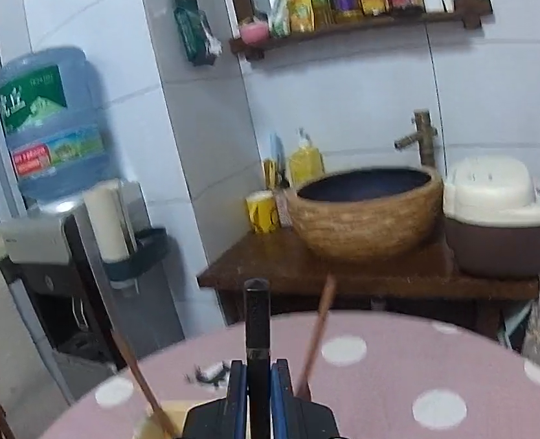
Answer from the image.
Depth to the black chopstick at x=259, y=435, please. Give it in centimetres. Estimated at 11.3 cm.
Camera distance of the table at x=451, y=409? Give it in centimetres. 41.7 cm, roughly.
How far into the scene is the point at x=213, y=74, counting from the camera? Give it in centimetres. That's 110.5 cm.
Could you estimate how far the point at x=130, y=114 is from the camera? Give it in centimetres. The camera is 97.6 cm from the point at x=130, y=114.
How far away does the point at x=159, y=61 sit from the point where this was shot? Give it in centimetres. I'd say 90.3 cm.
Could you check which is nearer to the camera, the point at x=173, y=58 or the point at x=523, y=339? That would be the point at x=523, y=339.
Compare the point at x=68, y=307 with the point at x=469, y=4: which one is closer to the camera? That would be the point at x=469, y=4.
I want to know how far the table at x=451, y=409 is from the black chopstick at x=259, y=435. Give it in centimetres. Approximately 41.5 cm.
